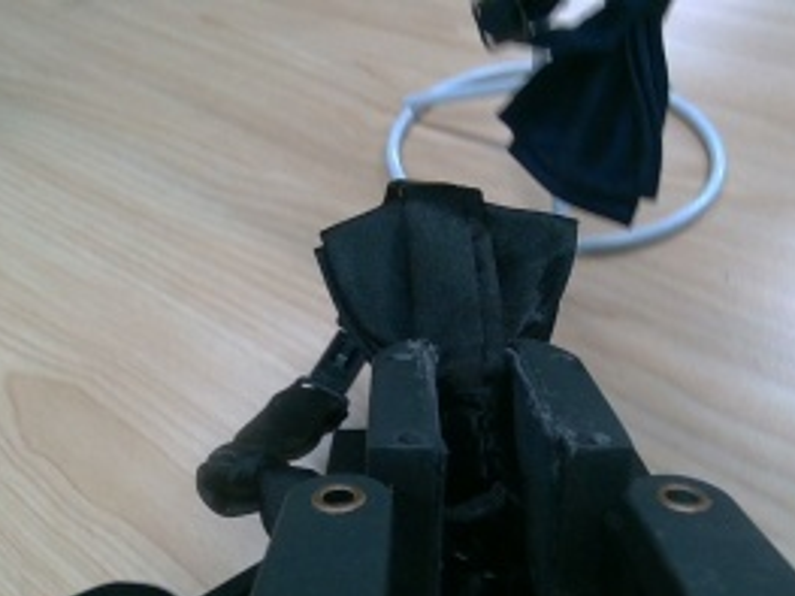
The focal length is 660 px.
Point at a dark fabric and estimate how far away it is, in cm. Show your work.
Pixel: (581, 116)
Edge pixels: (503, 111), (666, 111)
Span in the image = 666 − 503 = 163 px
True span ≈ 4.1 cm
Distance from the camera = focal length × true span ÷ span in the image = 660 × 4.1 ÷ 163 = 16.6 cm
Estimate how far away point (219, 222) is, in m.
0.255
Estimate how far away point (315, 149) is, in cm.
28.5
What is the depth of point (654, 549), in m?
0.064
